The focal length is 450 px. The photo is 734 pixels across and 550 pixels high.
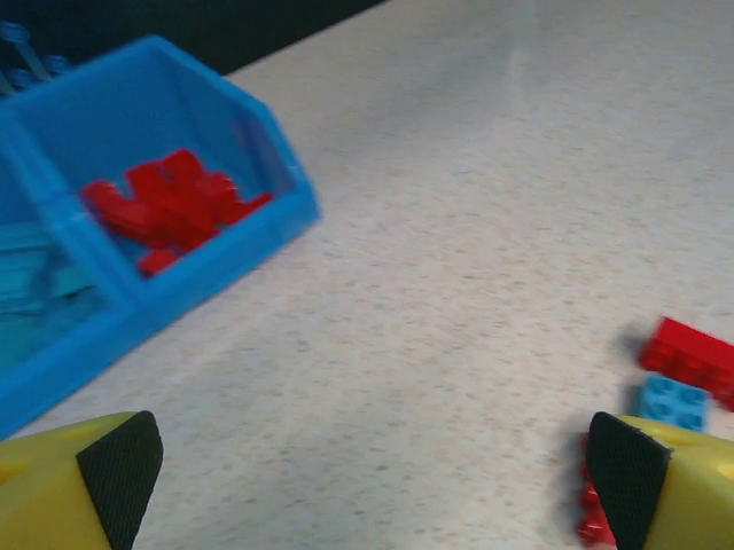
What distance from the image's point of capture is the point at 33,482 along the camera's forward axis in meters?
0.063

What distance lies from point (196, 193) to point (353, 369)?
0.195 meters

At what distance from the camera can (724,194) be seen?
1.215 ft

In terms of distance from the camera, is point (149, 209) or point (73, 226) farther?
point (149, 209)

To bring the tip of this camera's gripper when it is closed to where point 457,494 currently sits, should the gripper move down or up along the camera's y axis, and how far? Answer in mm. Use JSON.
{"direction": "down", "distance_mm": 92}

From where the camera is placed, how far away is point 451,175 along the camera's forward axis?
0.421 m

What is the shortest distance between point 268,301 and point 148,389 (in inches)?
4.17

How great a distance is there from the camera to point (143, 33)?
1.673ft

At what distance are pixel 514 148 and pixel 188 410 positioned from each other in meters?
0.368

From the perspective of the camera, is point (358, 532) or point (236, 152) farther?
point (236, 152)

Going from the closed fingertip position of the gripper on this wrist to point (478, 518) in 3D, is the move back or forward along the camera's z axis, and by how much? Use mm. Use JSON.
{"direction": "forward", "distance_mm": 153}

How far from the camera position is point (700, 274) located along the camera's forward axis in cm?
32.5

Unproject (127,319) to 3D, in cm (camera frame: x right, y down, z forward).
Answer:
(-16.1, 3.0, 29.8)

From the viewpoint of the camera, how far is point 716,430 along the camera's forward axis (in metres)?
0.260

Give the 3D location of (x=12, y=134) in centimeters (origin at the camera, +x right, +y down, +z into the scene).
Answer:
(-27.2, -10.7, 33.8)

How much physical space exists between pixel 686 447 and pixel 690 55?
1.963 ft

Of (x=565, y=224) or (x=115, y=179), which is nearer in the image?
(x=565, y=224)

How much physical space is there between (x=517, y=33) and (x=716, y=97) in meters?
0.242

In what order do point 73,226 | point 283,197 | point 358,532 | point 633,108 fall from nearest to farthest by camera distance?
point 358,532 < point 73,226 < point 283,197 < point 633,108

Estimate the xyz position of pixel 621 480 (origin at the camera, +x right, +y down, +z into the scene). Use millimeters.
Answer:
(47, 38, 82)

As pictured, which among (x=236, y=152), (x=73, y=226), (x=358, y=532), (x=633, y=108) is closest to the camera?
(x=358, y=532)

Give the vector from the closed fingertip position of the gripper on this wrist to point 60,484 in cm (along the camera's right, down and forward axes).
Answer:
(-4.6, -0.3, -2.8)

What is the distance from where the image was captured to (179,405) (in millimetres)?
308

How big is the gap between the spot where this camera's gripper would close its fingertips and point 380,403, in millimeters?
207

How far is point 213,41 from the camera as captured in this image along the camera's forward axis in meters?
0.562

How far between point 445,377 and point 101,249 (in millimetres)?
237

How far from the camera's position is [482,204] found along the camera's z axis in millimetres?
393
